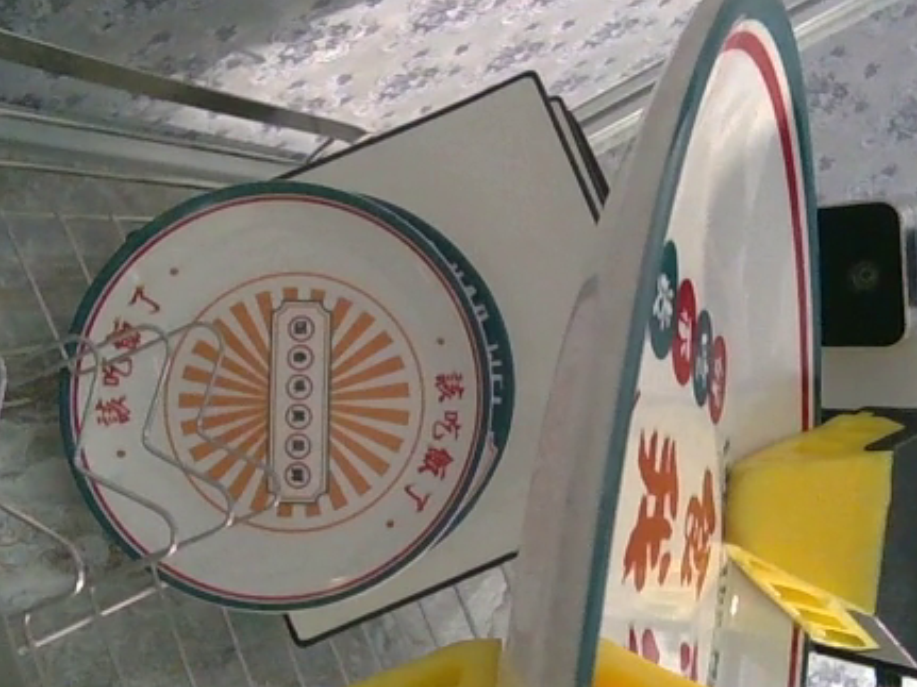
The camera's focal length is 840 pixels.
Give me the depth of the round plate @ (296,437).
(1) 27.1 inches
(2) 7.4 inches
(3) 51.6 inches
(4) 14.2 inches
(4) 14.2 inches
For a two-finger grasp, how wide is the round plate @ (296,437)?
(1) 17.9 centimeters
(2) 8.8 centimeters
(1) 17.9 centimeters
